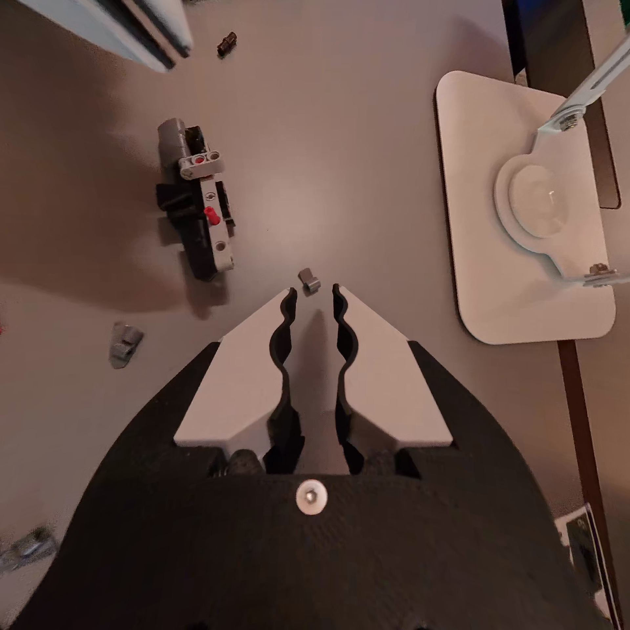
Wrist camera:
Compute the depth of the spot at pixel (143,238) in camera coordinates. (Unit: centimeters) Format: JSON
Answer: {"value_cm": 15.1}
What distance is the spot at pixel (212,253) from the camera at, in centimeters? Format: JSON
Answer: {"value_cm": 13.4}
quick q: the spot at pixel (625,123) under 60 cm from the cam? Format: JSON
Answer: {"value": true}
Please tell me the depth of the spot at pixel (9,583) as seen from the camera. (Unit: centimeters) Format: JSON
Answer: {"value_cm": 12.0}
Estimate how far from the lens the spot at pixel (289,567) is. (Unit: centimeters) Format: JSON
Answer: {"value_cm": 4.1}
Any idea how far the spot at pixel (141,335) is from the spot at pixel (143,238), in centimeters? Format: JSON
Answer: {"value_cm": 5.6}
